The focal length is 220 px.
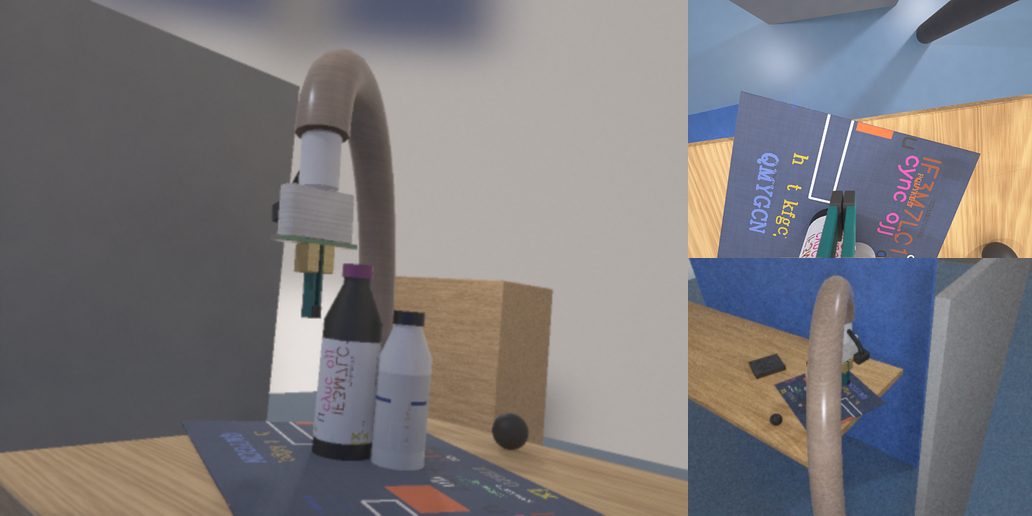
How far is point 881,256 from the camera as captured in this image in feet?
0.929

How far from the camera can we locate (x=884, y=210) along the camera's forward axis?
26.7cm

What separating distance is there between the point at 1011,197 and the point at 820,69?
90.2 centimetres

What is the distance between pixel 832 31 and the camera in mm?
967

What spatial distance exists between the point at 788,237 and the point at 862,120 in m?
0.177

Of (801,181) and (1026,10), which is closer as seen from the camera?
(801,181)

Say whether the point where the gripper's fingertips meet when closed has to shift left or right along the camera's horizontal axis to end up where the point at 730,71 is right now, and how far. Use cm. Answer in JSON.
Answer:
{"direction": "left", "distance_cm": 59.4}

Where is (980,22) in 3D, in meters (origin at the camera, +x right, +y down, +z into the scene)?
(0.543, -0.478, 0.969)

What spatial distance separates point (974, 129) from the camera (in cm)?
24.7

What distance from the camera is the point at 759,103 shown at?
0.234 meters

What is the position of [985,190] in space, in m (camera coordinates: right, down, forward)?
(0.155, 0.075, 0.265)

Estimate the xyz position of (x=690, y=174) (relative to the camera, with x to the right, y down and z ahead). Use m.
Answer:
(-0.200, 0.054, 0.255)

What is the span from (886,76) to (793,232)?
2.827 ft

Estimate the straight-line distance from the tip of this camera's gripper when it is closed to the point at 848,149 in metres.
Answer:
0.123

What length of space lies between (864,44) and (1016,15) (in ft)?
2.271

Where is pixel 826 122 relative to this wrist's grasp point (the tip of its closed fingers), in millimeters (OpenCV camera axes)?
(-28, -54, 113)

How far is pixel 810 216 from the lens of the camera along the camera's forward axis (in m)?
0.267

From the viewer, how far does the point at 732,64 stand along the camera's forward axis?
39.12 inches

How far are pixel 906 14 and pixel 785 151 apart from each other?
933 mm

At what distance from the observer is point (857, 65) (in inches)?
39.51

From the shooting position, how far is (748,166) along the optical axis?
0.251 metres

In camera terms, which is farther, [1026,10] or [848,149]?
[1026,10]
